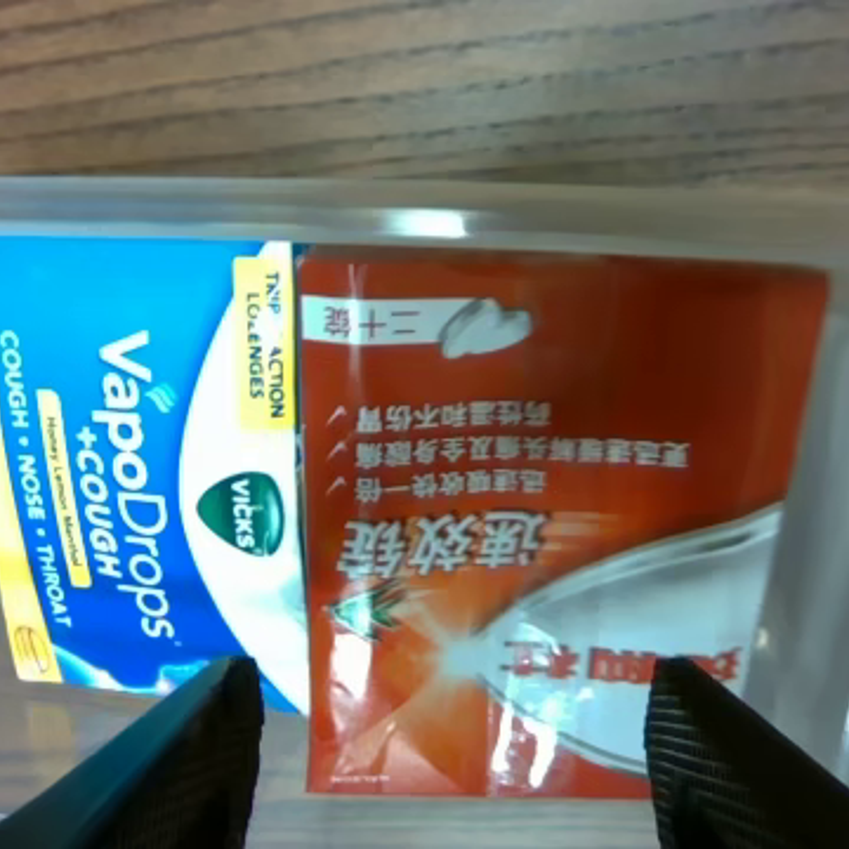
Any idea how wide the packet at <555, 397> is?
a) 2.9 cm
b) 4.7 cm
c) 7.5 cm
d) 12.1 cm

c

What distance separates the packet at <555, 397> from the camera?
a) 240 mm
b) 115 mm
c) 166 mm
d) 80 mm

b

